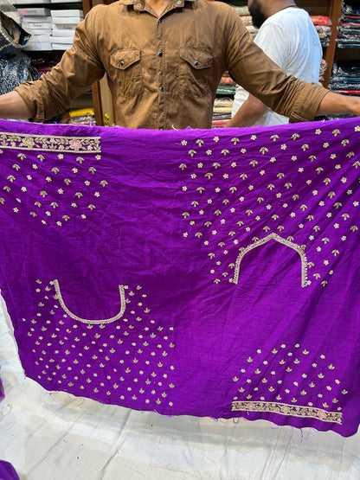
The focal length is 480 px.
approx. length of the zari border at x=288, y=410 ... 0.35 m.
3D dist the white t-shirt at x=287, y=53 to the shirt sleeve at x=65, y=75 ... 0.86 m.
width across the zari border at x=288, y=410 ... 0.03 m.
